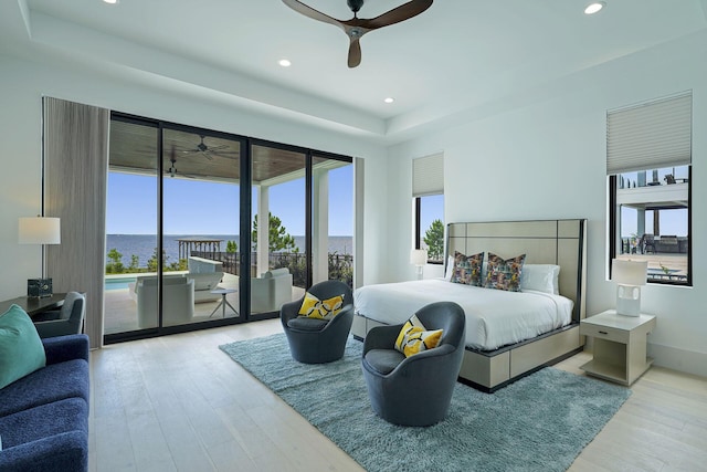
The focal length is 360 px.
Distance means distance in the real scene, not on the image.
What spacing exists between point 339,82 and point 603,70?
2.95 metres

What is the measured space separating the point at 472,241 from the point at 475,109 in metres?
1.85

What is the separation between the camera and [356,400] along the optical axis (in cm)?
279

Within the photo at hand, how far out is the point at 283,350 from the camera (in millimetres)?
3941

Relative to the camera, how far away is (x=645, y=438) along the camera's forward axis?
233 cm

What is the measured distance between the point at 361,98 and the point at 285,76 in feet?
3.98

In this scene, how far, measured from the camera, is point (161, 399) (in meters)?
2.86

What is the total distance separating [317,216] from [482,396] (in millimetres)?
3950

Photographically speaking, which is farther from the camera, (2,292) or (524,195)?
(524,195)

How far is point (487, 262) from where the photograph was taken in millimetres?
4520

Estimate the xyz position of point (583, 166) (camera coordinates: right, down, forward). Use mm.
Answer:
(2710, -819, 4191)

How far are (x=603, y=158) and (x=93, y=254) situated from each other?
5.85 m

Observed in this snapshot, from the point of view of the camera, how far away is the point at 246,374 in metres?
3.35

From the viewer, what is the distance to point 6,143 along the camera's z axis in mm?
3527

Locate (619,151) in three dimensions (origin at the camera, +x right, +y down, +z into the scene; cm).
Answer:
(293, -93, 393)

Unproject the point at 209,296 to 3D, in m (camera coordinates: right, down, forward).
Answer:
(-2.03, 0.85, 5.01)

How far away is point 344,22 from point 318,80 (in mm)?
1791

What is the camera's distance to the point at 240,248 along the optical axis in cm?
517

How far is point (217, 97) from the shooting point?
14.7 feet

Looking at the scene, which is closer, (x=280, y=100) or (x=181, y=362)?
(x=181, y=362)

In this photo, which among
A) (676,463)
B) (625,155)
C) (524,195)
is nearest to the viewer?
(676,463)

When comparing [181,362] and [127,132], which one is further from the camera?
[127,132]

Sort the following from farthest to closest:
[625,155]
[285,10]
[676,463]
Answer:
[625,155], [285,10], [676,463]
